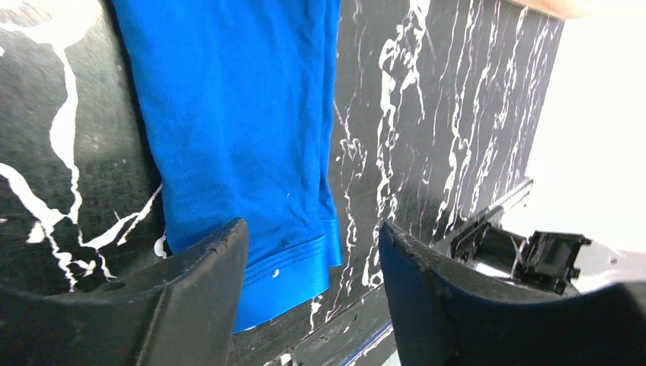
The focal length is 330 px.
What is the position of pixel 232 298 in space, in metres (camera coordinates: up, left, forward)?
(-0.042, 0.032, 0.123)

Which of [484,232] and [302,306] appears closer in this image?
[302,306]

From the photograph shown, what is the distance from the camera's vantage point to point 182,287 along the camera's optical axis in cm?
7.8

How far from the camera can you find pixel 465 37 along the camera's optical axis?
311 mm

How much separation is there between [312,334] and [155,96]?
0.214 m

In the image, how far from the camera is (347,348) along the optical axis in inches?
12.25

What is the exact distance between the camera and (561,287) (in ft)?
1.359

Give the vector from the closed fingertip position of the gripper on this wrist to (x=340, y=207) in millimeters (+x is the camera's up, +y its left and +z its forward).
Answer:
(2, -19, 90)

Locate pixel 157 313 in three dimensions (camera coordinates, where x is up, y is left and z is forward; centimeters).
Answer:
(-2.6, 3.2, 6.6)

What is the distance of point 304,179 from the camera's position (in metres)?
0.176

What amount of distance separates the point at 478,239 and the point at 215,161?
18.49 inches

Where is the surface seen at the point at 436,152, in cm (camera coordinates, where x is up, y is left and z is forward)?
(3.4, -12.0, 33.2)

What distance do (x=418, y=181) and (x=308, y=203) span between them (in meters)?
0.175

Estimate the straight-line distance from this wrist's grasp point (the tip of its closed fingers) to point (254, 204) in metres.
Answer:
0.033

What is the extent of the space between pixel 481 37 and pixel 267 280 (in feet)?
1.077

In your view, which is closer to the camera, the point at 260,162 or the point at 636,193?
the point at 260,162

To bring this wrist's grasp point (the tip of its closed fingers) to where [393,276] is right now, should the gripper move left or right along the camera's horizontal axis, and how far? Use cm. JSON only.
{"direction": "right", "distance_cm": 3.0}

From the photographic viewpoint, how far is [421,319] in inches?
3.52

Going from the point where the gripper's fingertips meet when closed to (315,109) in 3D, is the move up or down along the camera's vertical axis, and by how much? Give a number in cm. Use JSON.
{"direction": "up", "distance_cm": 5.6}

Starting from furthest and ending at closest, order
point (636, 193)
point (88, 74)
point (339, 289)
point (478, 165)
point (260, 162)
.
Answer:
point (636, 193), point (478, 165), point (339, 289), point (260, 162), point (88, 74)

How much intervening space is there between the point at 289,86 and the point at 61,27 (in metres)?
0.086

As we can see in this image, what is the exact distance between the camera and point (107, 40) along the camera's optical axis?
114 mm

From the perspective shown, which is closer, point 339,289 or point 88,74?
point 88,74

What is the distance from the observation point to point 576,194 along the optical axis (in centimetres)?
65.5

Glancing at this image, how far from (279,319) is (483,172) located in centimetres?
36.9

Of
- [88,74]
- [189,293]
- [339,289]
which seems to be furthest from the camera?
[339,289]

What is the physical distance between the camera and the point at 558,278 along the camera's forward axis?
41.4cm
